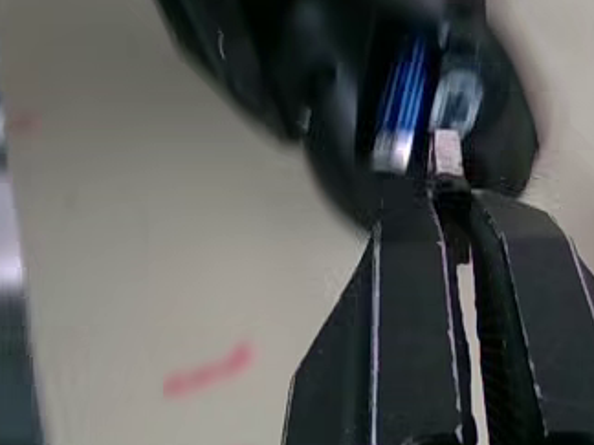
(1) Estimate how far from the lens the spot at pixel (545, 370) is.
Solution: approx. 6.1 cm
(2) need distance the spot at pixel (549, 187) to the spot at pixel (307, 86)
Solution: approx. 6.4 cm
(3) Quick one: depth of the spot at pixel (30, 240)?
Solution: approx. 19.0 cm
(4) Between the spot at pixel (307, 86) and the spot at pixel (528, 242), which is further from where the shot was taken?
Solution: the spot at pixel (307, 86)
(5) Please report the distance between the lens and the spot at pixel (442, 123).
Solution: approx. 16.0 cm
